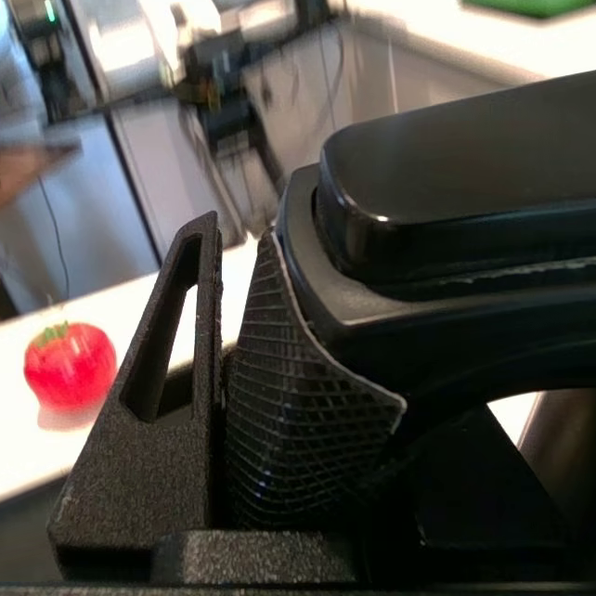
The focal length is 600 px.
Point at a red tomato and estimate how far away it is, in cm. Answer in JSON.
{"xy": [71, 364], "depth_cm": 48.4}
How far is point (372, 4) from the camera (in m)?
1.364
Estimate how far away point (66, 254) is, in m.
1.906
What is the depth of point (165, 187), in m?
1.871
